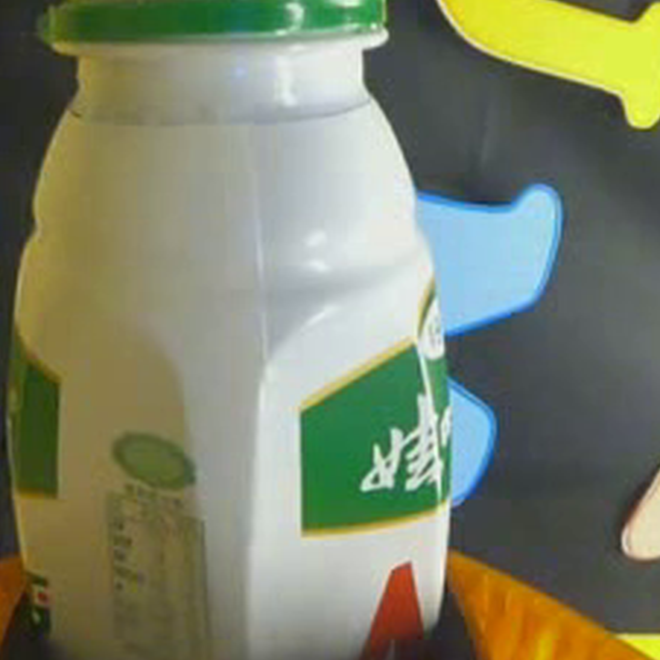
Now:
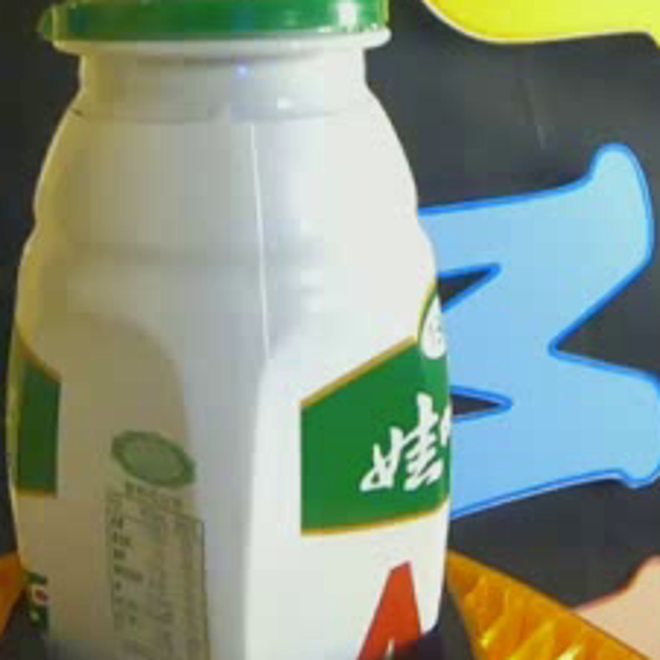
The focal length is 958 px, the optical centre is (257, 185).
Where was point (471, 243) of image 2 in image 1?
hidden
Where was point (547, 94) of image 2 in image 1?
[505, 118]
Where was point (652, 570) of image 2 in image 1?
hidden
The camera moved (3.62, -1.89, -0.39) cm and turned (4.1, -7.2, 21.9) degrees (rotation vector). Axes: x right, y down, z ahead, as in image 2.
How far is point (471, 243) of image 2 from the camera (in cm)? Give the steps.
Same point in image 1: hidden, so can't triangulate
Depth ≈ 84.9 cm
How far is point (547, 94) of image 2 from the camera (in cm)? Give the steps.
Same point in image 1: (505, 118)
Lens distortion: too large to triangulate
Depth ≈ 87.2 cm
